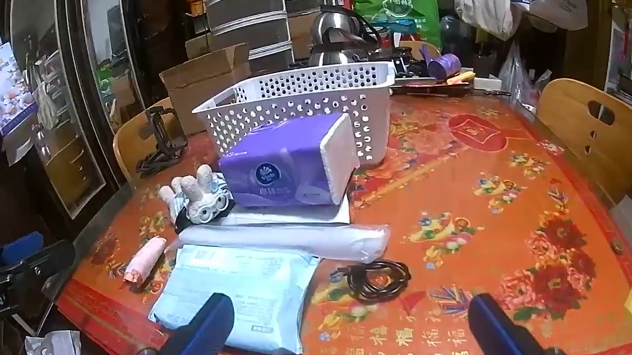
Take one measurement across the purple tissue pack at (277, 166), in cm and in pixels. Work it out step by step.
Physical span ~ 14.4 cm
Endpoints: (223, 174), (356, 155)
Span in pixels = sqrt((356 - 223)**2 + (174 - 155)**2) = 134 px
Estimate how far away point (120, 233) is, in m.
0.35
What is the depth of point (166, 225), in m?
0.35
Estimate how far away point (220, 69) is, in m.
0.54
